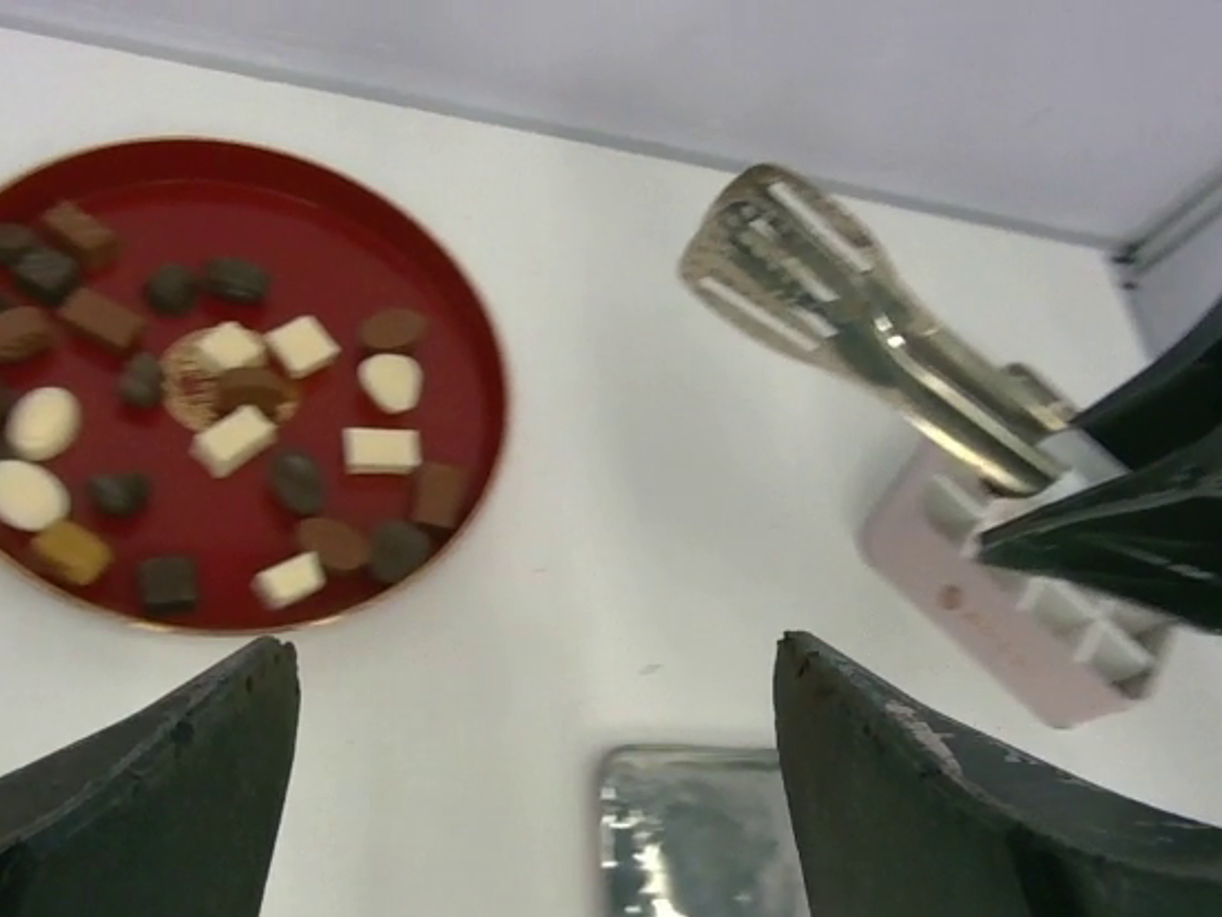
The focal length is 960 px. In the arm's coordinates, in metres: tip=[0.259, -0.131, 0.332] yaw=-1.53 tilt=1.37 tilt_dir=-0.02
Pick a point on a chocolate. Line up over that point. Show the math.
Chocolate: at (91, 311)
Where the gripper would land: (325, 899)
Gap right in the picture ≈ -0.149 m
Gap up in the picture ≈ 0.273 m
Picture right, in the arm's axes = (cos(yaw), sin(yaw)) = (cos(-1.53), sin(-1.53)) = (0.041, -0.999)
Picture up, in the arm's axes = (-sin(yaw), cos(yaw)) = (0.999, 0.041)
Move = gap right × picture right + gap up × picture up = -0.149 × (0.041, -0.999) + 0.273 × (0.999, 0.041) = (0.267, 0.160) m
Target = tip + move = (0.259, -0.131) + (0.267, 0.160) = (0.526, 0.029) m
Length of the move = √(0.267² + 0.160²) = 0.311 m
Lined up before moving (within 0.02 m)? 0.311 ≥ 0.02, so no
